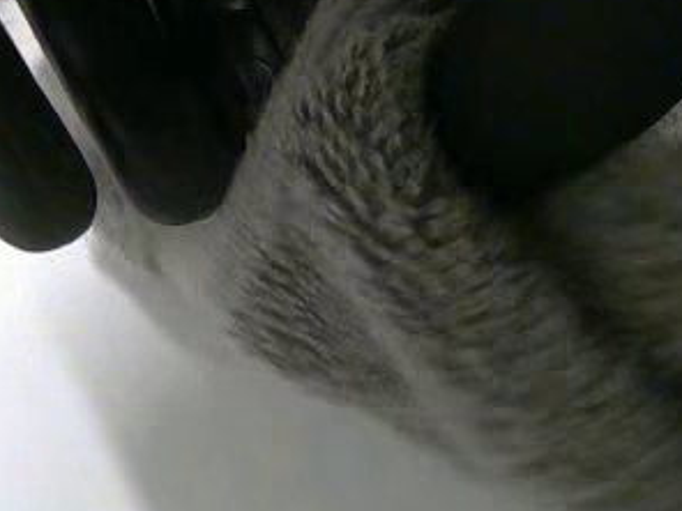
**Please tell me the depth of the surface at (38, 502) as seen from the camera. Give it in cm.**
Around 18.7 centimeters.

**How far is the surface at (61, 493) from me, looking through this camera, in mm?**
Its depth is about 186 millimeters.

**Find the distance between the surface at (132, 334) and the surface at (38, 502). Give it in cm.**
Looks like 4.4 centimeters.

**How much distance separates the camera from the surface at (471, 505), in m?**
Depth: 0.140 meters.

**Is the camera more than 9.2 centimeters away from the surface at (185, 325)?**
yes

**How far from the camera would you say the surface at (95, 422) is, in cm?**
The surface at (95, 422) sits about 19.6 centimeters away.

